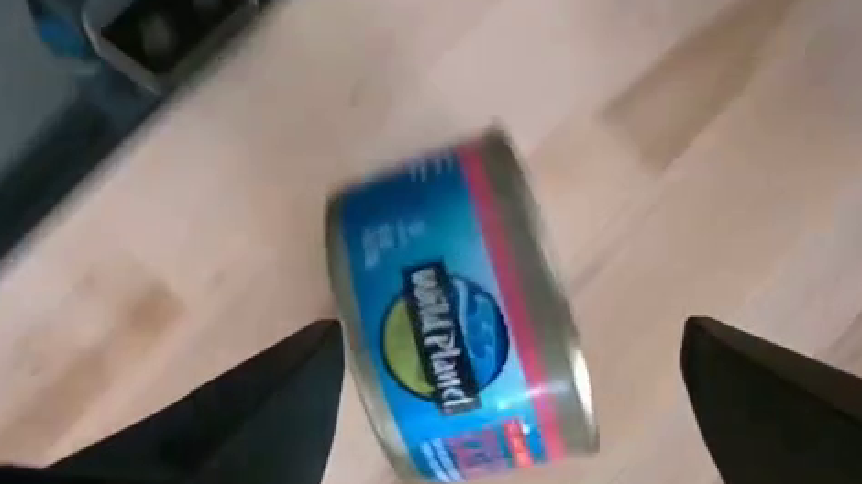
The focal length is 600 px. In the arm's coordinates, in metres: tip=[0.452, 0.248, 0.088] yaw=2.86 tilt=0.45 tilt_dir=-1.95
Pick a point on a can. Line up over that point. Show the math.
Can: at (459, 329)
Spot straight below the gripper: (520, 342)
Gap right in the picture ≈ -0.011 m
Gap up in the picture ≈ 0.002 m
Picture right, in the arm's axes = (cos(yaw), sin(yaw)) = (cos(2.86), sin(2.86)) = (-0.961, 0.278)
Picture up, in the arm's axes = (-sin(yaw), cos(yaw)) = (-0.278, -0.961)
Move = gap right · picture right + gap up · picture up = -0.011 · (-0.961, 0.278) + 0.002 · (-0.278, -0.961) = (0.010, -0.005) m
New position = tip + move = (0.452, 0.248) + (0.010, -0.005) = (0.462, 0.243) m
Length of the move = √(0.010² + (-0.005)²) = 0.011 m
Lined up before the move (within 0.02 m)? 0.011 < 0.02, so yes
